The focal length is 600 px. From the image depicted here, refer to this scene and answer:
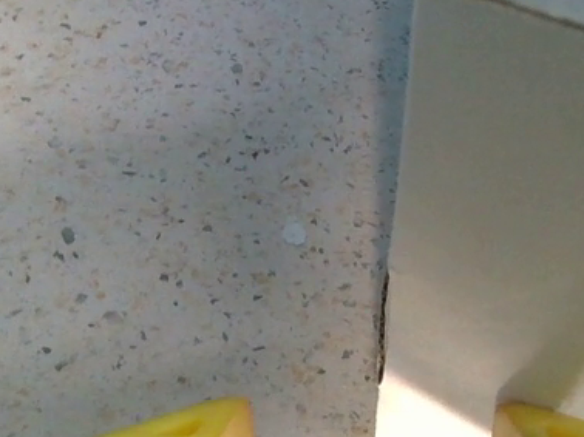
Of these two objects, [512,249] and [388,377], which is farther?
[388,377]

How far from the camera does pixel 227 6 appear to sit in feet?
0.784

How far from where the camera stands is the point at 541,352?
7.6 centimetres

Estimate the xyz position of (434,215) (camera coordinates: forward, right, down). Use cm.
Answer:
(7.1, 1.7, 0.0)

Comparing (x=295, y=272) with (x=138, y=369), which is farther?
(x=295, y=272)

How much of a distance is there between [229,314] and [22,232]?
2.42 inches

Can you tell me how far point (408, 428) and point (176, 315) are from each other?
0.242 feet

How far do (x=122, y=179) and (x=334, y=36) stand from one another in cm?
10.4

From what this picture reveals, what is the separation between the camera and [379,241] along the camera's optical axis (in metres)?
0.189

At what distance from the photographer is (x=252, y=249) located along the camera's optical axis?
0.182 m

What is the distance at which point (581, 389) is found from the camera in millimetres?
78

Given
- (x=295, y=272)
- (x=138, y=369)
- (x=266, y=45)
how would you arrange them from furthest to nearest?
(x=266, y=45) > (x=295, y=272) > (x=138, y=369)

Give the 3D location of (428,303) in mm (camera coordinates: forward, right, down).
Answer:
(84, 19, 12)

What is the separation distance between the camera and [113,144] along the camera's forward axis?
196mm

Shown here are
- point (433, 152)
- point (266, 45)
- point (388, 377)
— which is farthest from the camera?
point (266, 45)

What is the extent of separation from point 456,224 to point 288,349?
0.343 feet

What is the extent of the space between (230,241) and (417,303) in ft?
0.339

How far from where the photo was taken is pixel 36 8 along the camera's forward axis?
22.3cm

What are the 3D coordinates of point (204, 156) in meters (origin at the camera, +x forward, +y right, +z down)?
(0.198, -0.028, -0.020)

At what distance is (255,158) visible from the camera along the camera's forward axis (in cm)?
20.1

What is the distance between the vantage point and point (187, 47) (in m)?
0.223

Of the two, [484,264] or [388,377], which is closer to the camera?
[484,264]

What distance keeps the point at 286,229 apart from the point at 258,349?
0.130 ft
